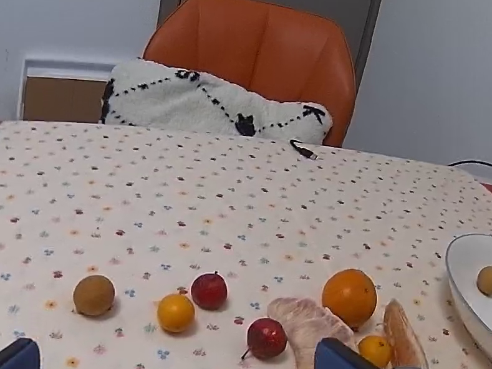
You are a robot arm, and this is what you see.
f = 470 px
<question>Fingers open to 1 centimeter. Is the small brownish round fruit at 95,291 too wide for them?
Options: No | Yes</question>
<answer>Yes</answer>
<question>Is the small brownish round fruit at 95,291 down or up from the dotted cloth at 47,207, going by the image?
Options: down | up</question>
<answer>down</answer>
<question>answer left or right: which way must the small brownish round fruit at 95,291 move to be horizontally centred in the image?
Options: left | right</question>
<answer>right</answer>
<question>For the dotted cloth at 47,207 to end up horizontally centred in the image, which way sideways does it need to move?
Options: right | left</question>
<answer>right</answer>
